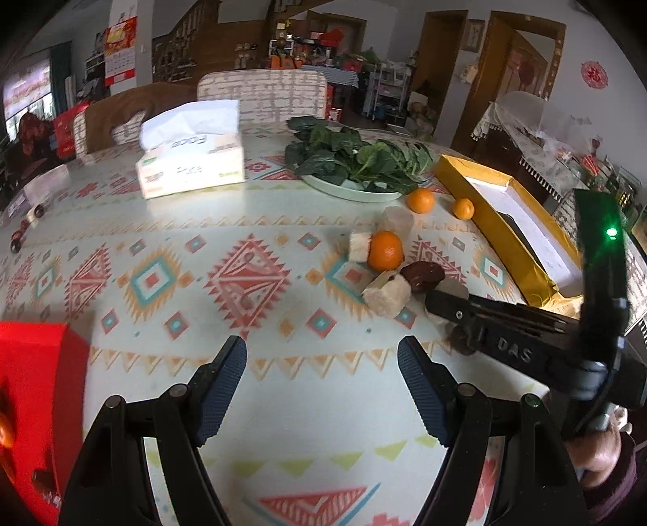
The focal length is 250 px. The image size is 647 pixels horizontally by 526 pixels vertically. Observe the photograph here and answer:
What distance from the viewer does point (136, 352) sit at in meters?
0.141

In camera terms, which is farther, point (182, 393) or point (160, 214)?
point (160, 214)

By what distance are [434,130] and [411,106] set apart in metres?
0.650

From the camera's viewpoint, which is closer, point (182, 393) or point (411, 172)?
point (182, 393)

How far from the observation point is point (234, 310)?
0.180 m

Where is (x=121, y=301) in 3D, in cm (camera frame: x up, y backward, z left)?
(-2.5, -16.5, 17.7)

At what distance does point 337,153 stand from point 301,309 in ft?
0.656

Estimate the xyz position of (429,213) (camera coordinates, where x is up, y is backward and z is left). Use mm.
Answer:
(80, -307, -144)

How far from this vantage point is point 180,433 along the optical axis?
5.1 centimetres

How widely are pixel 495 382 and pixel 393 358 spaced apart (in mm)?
102

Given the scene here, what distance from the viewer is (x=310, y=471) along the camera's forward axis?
0.374 feet

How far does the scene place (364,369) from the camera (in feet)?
0.537

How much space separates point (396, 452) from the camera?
12.5 centimetres

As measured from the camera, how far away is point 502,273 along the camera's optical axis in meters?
0.251

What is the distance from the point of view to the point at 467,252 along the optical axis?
0.869ft

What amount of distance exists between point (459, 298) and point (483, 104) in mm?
2682

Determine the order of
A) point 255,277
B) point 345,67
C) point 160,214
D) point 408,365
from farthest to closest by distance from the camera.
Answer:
point 345,67, point 160,214, point 255,277, point 408,365

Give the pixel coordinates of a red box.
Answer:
(37, 405)
